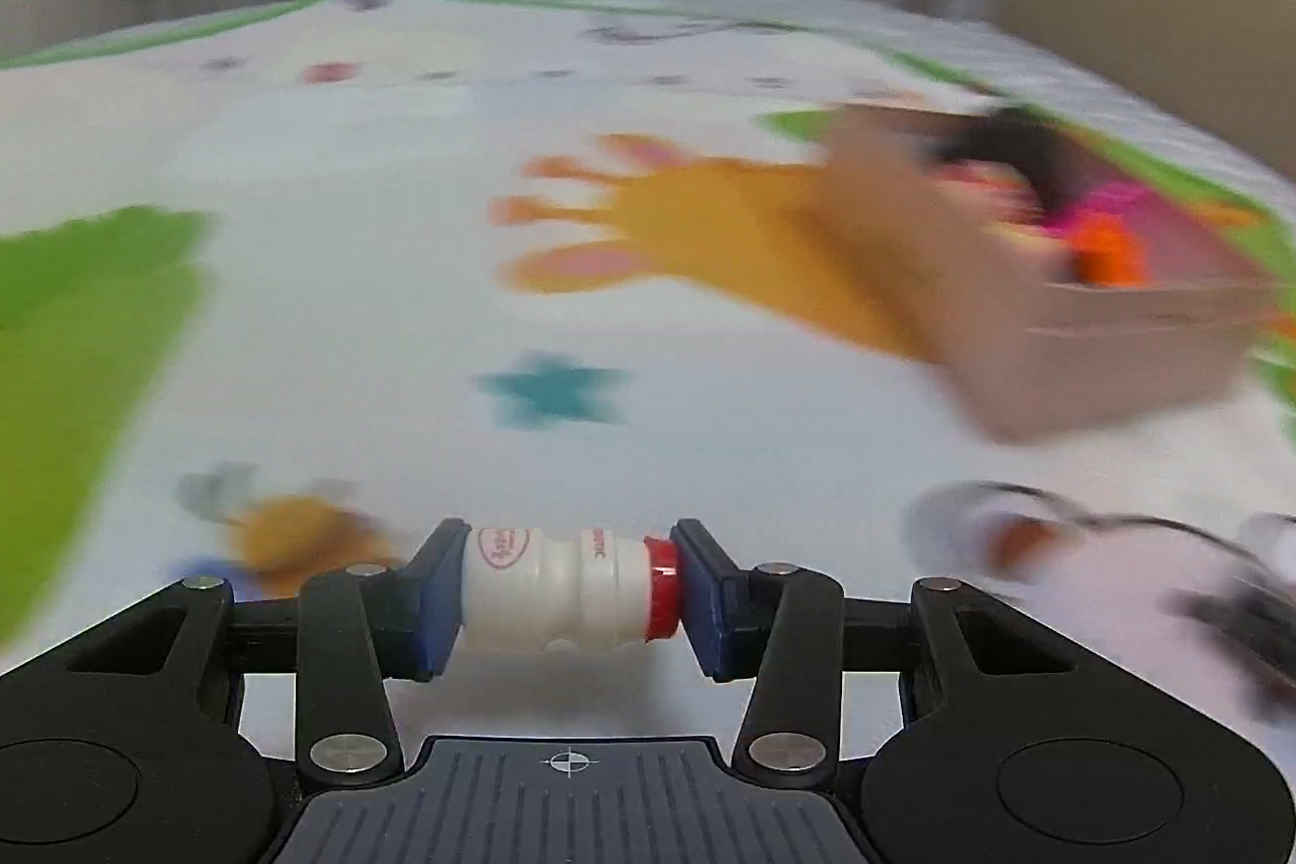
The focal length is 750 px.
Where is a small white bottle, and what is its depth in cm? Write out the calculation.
Location: (594, 591)
Edge pixels: (571, 540), (571, 642)
Size in pixels = 642 − 540 = 102 px
Physical size ≈ 1.8 cm
Depth = focal length × physical size ÷ size in pixels = 750 × 1.8 ÷ 102 = 13.2 cm
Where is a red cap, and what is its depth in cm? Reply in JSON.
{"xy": [661, 554], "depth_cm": 13.1}
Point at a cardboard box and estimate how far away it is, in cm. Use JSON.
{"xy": [1042, 357], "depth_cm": 22.4}
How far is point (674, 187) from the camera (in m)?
0.398
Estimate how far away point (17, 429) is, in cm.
21.2
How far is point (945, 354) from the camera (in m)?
0.279
